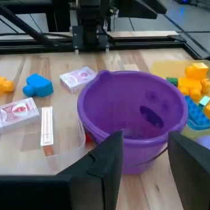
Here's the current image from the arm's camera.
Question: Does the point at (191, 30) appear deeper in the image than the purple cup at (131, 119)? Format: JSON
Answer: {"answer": true}

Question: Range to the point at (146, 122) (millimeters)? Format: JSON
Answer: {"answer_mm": 381}

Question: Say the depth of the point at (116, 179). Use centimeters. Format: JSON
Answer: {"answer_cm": 8.4}

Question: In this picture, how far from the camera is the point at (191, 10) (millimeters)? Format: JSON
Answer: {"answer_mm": 4137}

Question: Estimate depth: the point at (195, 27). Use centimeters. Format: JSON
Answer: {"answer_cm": 335.6}

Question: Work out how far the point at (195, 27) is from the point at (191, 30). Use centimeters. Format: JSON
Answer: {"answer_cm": 18.4}

